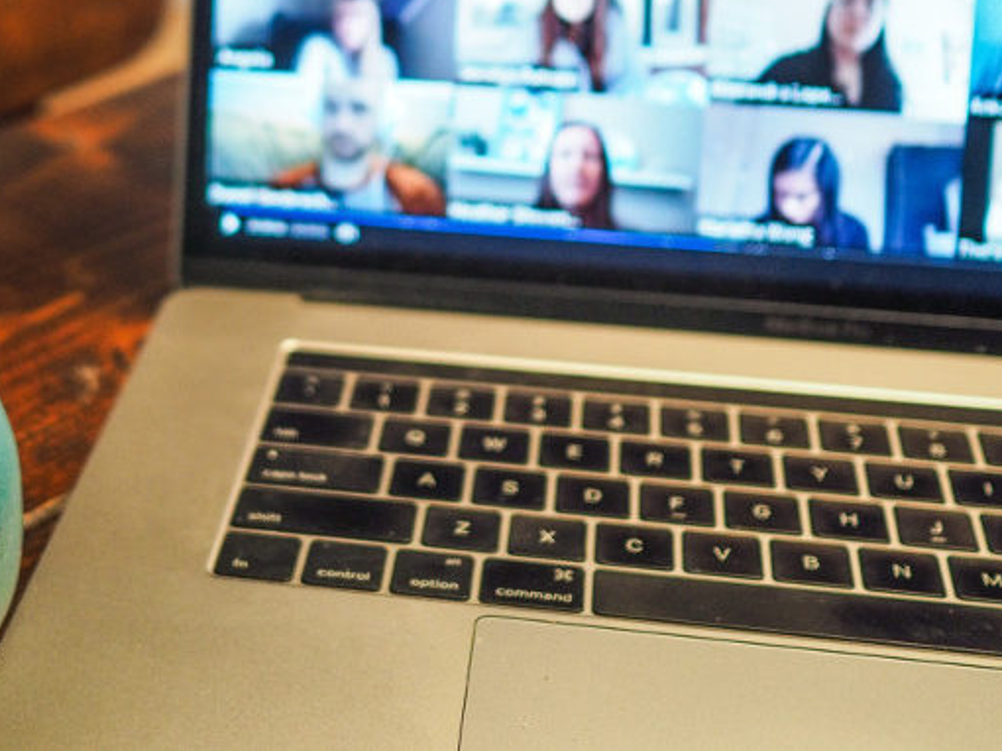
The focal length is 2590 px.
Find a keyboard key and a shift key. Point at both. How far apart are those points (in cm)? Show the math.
Keyboard key: pixel (824, 612), depth: about 51.6 cm
Shift key: pixel (327, 514), depth: about 54.7 cm
Offset across the image: about 9.9 cm
Depth offset = 54.7 - 51.6 = 3.1 cm
Total distance = sqrt(offset across the image^2 + depth offset^2) = sqrt(9.9^2 + 3.1^2) = 10.4 cm
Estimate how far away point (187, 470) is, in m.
0.566
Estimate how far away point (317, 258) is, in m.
0.629
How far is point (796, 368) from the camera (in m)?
0.599
